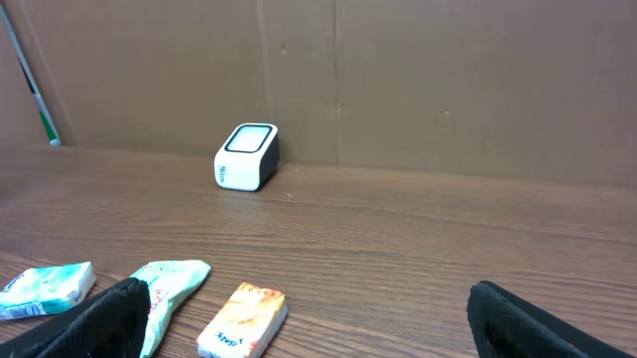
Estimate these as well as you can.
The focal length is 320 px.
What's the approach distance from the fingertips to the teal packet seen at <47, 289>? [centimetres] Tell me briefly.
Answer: Around 17.8 cm forward.
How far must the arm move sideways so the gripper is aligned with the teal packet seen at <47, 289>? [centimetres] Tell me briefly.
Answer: 27.8 cm to the left, approximately.
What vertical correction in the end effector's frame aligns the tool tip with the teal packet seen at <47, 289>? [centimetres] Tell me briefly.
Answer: Go 17.1 cm down.
